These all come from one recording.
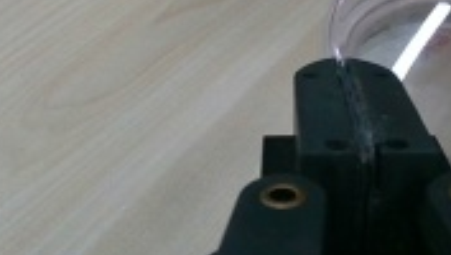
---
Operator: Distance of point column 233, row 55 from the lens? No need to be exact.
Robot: ~268 millimeters.
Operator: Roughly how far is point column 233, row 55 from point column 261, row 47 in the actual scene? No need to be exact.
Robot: ~15 millimeters.
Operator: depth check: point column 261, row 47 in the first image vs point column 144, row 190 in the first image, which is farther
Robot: Point column 261, row 47 in the first image.
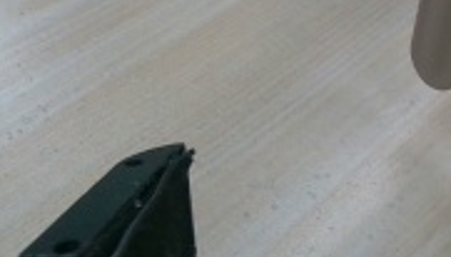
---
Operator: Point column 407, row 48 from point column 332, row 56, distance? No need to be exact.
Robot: ~26 millimeters.
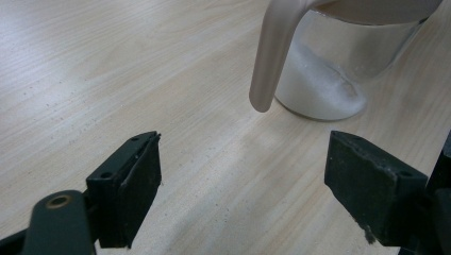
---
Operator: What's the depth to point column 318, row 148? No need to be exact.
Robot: ~157 millimeters.
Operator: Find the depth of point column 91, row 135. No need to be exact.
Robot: ~156 millimeters.
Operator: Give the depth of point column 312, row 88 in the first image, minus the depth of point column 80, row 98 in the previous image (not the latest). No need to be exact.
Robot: -76 millimeters.
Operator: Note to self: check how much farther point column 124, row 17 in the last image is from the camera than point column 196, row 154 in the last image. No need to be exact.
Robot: ~100 millimeters.
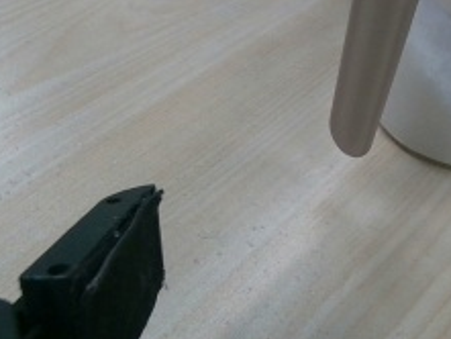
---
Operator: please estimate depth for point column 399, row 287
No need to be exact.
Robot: ~133 millimeters.
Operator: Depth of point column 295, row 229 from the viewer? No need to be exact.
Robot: ~149 millimeters.
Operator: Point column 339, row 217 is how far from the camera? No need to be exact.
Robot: ~151 millimeters.
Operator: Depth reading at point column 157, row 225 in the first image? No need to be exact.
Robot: ~218 millimeters.
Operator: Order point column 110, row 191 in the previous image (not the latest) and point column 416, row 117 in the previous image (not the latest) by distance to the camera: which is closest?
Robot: Point column 110, row 191 in the previous image (not the latest).
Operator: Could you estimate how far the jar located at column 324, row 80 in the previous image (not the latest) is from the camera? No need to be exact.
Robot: ~201 millimeters.
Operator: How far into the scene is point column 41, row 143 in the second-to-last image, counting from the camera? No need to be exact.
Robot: ~151 millimeters.
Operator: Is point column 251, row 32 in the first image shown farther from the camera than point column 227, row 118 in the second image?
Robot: Yes.
